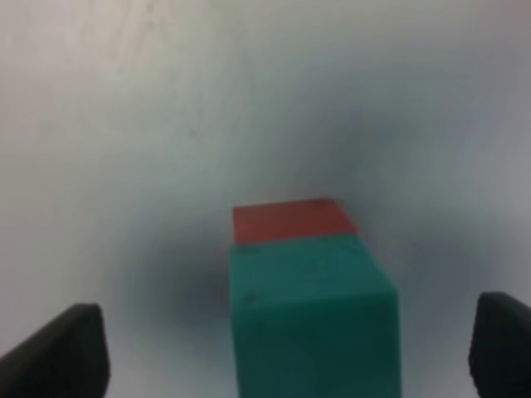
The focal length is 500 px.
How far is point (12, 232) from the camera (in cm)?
18.4
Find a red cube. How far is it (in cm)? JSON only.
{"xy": [289, 220], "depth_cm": 17.5}
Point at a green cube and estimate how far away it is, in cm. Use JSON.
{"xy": [310, 319], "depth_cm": 11.8}
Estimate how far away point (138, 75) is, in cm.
17.7
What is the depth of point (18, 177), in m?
0.180
